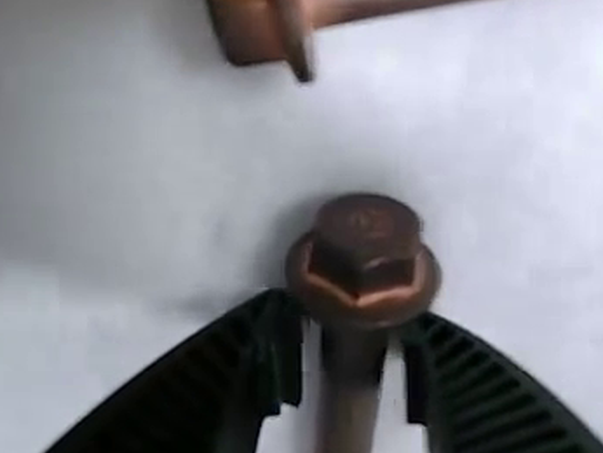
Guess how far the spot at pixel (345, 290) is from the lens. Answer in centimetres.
11.4 cm

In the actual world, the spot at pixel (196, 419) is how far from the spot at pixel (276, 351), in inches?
0.8 in

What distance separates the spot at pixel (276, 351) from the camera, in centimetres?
11.8 cm

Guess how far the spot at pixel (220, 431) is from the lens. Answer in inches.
3.8 in

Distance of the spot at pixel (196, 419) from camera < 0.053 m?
no

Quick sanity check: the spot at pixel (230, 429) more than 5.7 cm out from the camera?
yes

